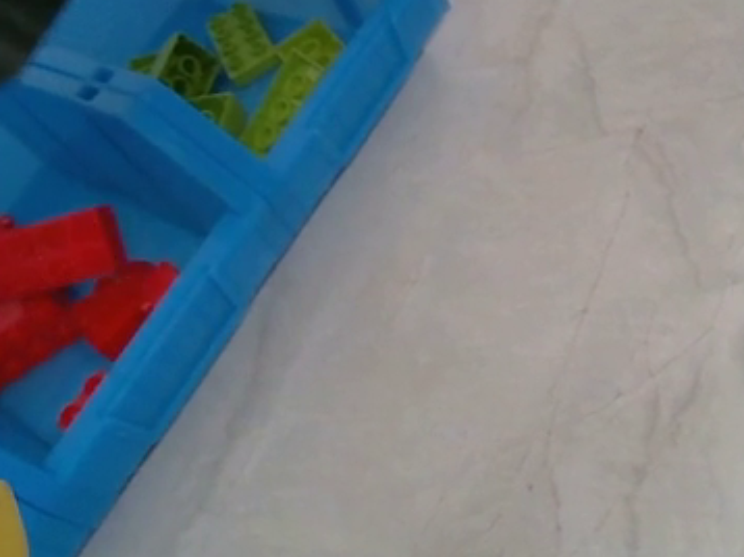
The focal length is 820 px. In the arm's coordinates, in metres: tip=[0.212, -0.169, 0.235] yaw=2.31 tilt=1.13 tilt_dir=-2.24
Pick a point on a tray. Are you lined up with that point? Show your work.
Tray: at (333, 150)
Spot straight below the gripper: below the picture
Gap right in the picture ≈ -0.103 m
Gap up in the picture ≈ 0.232 m
Picture right, in the arm's axes = (cos(yaw), sin(yaw)) = (cos(2.31), sin(2.31)) = (-0.674, 0.739)
Picture up, in the arm's axes = (-sin(yaw), cos(yaw)) = (-0.739, -0.674)
Move = gap right * picture right + gap up * picture up = -0.103 * (-0.674, 0.739) + 0.232 * (-0.739, -0.674) = (-0.102, -0.232) m
New position = tip + move = (0.212, -0.169) + (-0.102, -0.232) = (0.110, -0.401) m
Distance to move = sqrt((-0.102)^2 + (-0.232)^2) = 0.253 m
Lined up (within 0.02 m)? 0.253 >= 0.02, so no
